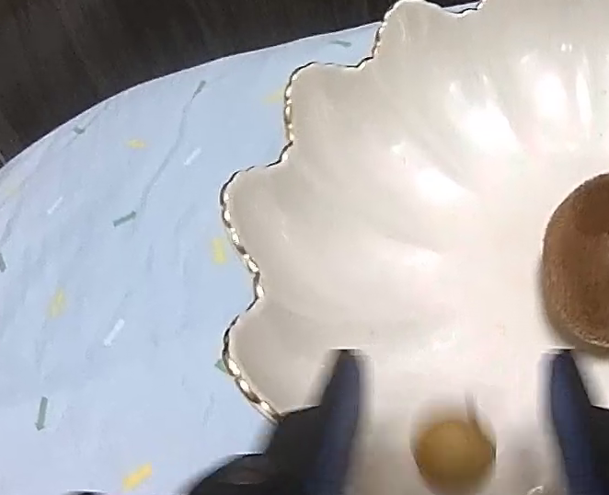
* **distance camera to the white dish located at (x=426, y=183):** 10 in
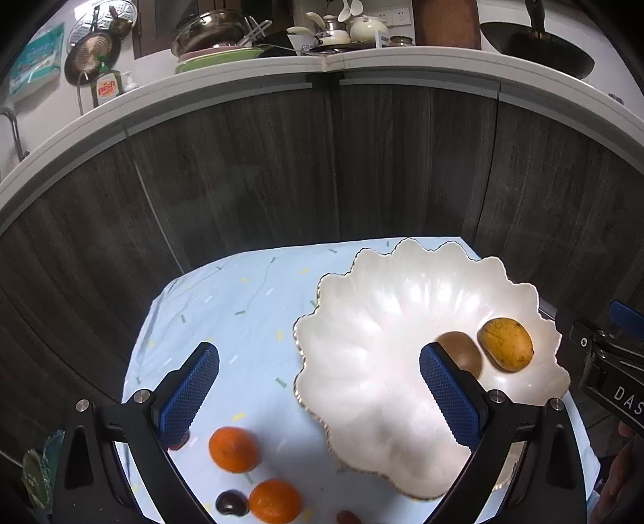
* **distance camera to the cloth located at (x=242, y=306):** 13 in
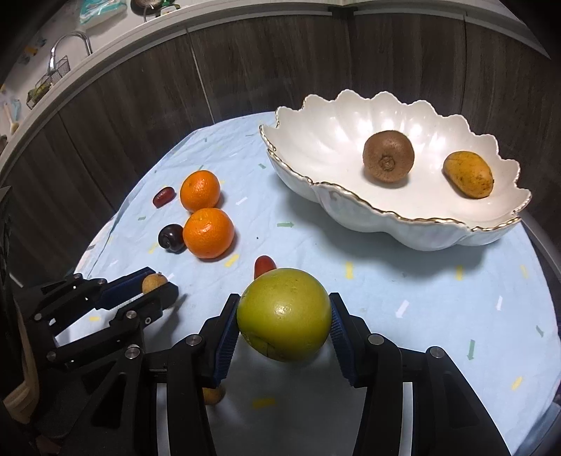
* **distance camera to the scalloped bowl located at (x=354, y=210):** 5 in
